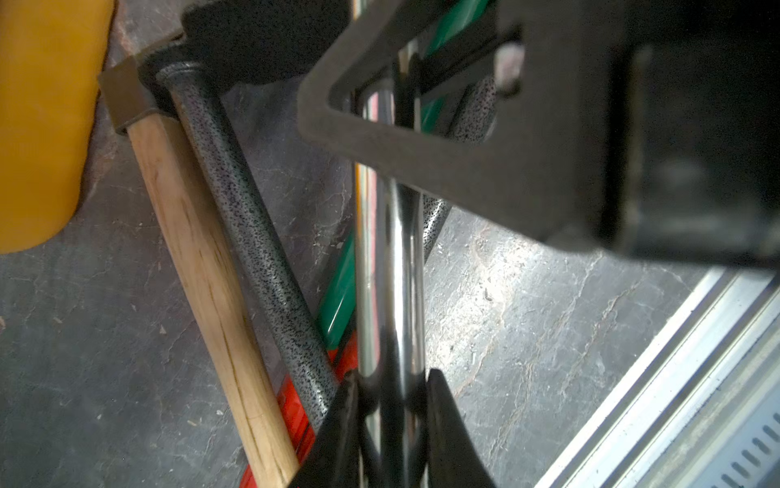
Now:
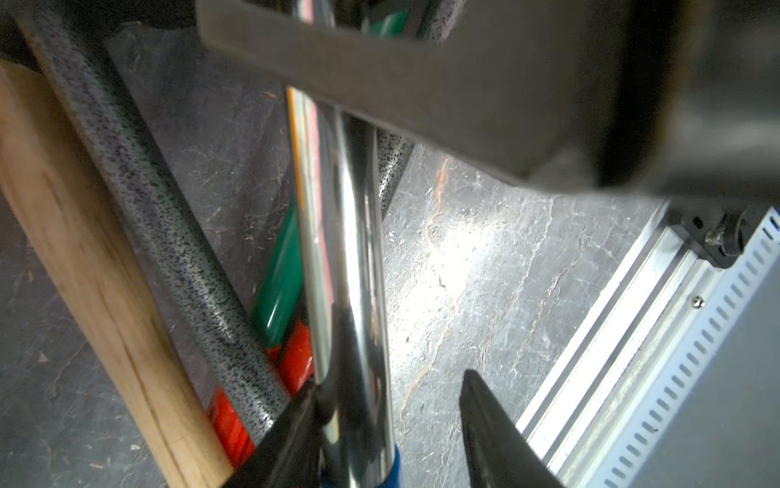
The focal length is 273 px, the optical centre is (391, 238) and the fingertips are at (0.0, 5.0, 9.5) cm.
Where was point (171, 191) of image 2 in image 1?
[263, 216]
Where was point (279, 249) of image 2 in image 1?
[341, 266]
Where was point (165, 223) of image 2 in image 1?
[258, 242]
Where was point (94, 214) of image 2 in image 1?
[210, 231]
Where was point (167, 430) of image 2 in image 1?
[249, 407]
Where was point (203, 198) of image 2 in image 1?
[282, 210]
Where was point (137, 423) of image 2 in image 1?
[225, 395]
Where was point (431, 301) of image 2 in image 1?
[476, 313]
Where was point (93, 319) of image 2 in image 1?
[203, 309]
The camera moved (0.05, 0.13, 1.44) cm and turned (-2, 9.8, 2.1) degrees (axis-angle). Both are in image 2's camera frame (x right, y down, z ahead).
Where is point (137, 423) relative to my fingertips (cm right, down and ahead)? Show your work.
Same point in image 1: (225, 395)
Lens distortion: small
Corrected for the turn = (225, 395) rotated by (2, -9.8, -2.1) degrees = (164, 409)
Disparity in x = 164 - 137 = 27 px
Pixels from centre = 164 - 391 = -227 px
Depth = (focal length * move right - pixels from centre * move ahead) / disparity = (273 * 0.05 - (-227) * 1.44) / 27 = (13.65 - (-326.88)) / 27 = 340.53 / 27 = 12.6 cm
Right of the camera ~ -11.8 cm
Down from the camera ~ 8.0 cm
From the fingertips = (right, down, depth) - fingertips = (-11.8, 8.0, 12.6) - (0.0, 5.0, 9.5) = (-11.8, 3.0, 3.1) cm
Between the fingers? no
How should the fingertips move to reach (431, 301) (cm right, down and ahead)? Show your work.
Same point in image 1: (476, 313)
Lens distortion: small
Corrected for the turn = (476, 313) rotated by (2, -9.8, -2.1) degrees = (429, 298)
Disparity in y = 298 - 301 = -3 px, too small to triangulate
Depth by eye ~ 18.4 cm
Right of the camera ~ 2.7 cm
Down from the camera ~ 4.0 cm
From the fingertips = (right, down, depth) - fingertips = (2.7, 4.0, 18.4) - (0.0, 5.0, 9.5) = (2.7, -1.0, 8.9) cm
Between the fingers? no
